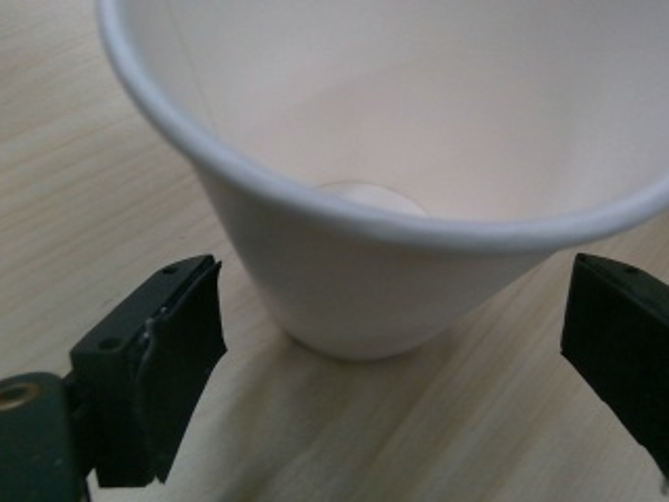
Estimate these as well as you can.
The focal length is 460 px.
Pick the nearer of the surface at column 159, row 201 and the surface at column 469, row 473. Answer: the surface at column 469, row 473
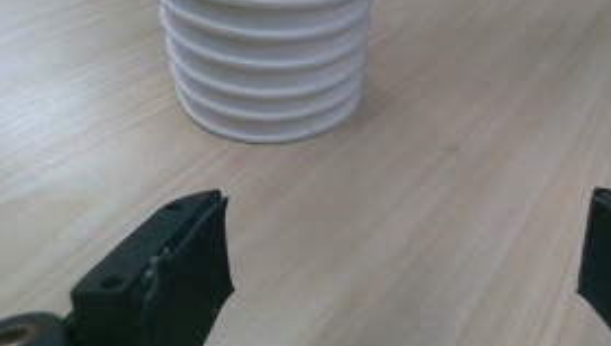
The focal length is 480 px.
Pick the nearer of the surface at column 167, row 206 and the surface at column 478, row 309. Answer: the surface at column 167, row 206
